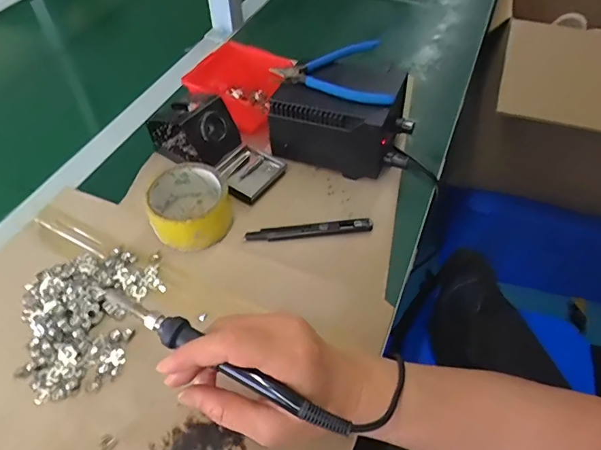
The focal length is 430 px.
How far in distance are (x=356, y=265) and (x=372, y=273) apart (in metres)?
0.02

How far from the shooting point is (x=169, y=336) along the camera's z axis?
0.986ft

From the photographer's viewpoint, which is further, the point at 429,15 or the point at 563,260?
the point at 563,260

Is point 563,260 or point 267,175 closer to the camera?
point 267,175

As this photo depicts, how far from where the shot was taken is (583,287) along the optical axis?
1.28 meters

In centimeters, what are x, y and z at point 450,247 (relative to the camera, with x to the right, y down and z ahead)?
(47.1, 7.1, 135.9)

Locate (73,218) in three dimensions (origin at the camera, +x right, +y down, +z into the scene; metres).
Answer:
(-0.255, -0.007, 0.485)

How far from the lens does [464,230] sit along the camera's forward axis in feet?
4.24

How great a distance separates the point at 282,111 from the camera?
1.622 feet

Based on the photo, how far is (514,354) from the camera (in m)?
0.65

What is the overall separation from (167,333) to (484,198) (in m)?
1.06

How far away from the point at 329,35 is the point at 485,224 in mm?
697

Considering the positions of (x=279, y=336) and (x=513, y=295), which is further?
(x=513, y=295)

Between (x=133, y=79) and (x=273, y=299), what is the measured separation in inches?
67.21

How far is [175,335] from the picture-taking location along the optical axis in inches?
11.85

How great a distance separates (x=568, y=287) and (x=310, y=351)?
1.28 metres

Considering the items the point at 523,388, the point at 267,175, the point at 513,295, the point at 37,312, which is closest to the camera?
the point at 523,388

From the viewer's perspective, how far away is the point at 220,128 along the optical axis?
1.671ft

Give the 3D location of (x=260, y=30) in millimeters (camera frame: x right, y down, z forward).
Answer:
(-93, -449, 999)

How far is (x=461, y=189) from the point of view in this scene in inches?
46.52

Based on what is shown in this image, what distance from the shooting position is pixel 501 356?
659mm

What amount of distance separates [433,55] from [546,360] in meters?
0.51

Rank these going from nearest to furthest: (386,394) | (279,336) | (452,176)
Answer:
(279,336) < (386,394) < (452,176)
